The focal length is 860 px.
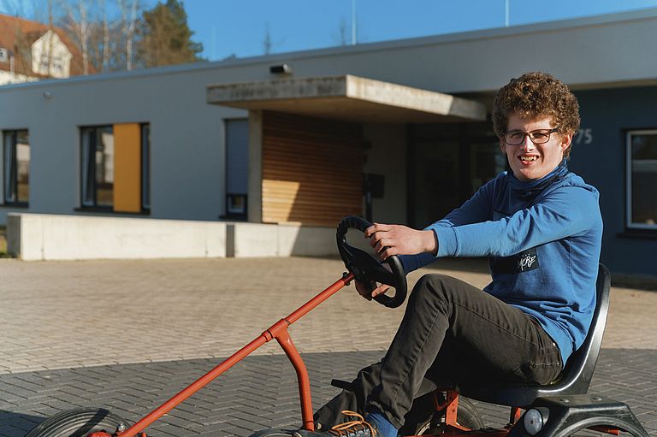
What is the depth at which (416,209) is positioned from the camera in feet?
64.3

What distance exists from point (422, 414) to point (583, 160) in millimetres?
12608

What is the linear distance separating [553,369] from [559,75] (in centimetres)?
1331

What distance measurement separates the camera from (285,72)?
736 inches

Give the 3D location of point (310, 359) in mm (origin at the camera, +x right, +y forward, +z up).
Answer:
(-130, 6332, -1043)

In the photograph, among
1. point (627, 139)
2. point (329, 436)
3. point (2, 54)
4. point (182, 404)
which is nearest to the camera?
point (329, 436)

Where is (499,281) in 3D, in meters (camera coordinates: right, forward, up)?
(0.65, 3.28, -0.24)

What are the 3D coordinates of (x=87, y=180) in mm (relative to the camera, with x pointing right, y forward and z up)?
(-6561, 23344, 1049)

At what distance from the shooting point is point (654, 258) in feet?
47.4

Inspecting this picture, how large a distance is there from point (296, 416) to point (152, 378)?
1.35 meters

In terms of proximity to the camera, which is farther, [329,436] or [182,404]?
[182,404]

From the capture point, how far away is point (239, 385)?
215 inches

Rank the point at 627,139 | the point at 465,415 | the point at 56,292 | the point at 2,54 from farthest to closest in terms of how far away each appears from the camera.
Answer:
the point at 2,54, the point at 627,139, the point at 56,292, the point at 465,415

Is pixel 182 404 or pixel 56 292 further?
pixel 56 292

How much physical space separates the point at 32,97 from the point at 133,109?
4288 millimetres

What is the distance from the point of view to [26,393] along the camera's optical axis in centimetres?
505

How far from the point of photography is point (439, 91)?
17.2m

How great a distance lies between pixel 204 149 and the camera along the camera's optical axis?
68.0 ft

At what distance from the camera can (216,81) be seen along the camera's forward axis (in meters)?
20.2

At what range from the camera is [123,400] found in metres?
4.93

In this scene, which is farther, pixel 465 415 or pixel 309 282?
pixel 309 282

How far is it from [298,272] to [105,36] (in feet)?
119

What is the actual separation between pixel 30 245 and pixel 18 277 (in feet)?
7.53
